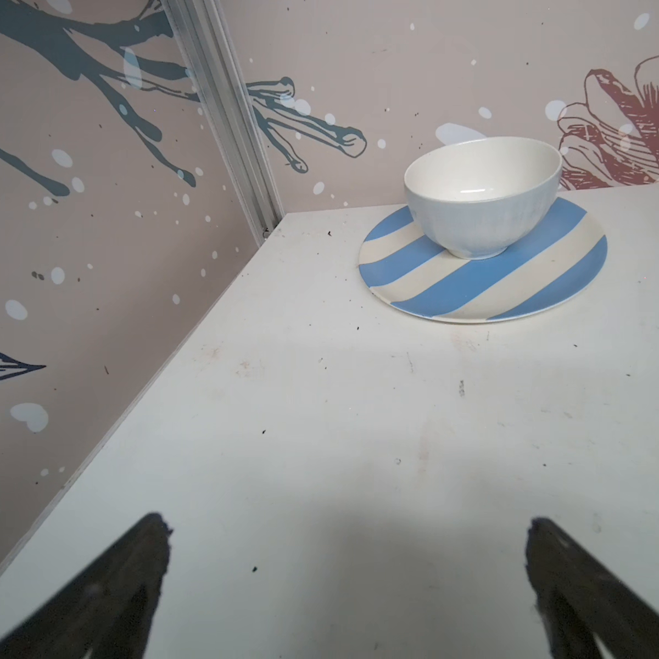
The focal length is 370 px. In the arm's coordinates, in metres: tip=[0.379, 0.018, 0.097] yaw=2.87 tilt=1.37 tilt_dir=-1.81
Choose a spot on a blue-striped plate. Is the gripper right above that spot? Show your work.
Blue-striped plate: at (442, 286)
Spot straight below the gripper: (393, 636)
Offset right in the picture ~ 0.061 m
Offset up in the picture ~ 0.206 m
Picture right, in the arm's axes = (cos(yaw), sin(yaw)) = (cos(2.87), sin(2.87)) = (-0.963, 0.268)
Picture up, in the arm's axes = (-sin(yaw), cos(yaw)) = (-0.268, -0.963)
Move = offset right * picture right + offset up * picture up = 0.061 * (-0.963, 0.268) + 0.206 * (-0.268, -0.963) = (-0.114, -0.182) m
Goal = tip + move = (0.379, 0.018) + (-0.114, -0.182) = (0.265, -0.164) m
Length of the move = sqrt((-0.114)**2 + (-0.182)**2) = 0.215 m
Lined up (within 0.02 m)? 0.215 >= 0.02, so no
